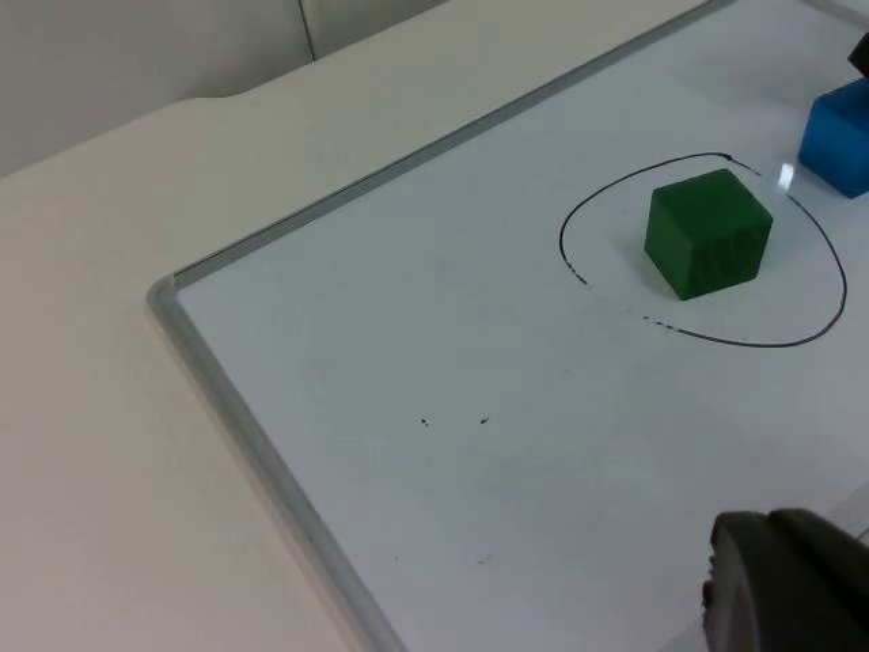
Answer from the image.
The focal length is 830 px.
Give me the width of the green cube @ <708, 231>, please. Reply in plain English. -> Around 0.072 meters, I'd say.
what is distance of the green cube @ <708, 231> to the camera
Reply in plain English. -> It's 0.464 meters away.
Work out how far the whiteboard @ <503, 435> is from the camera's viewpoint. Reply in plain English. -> 0.451 meters or so.
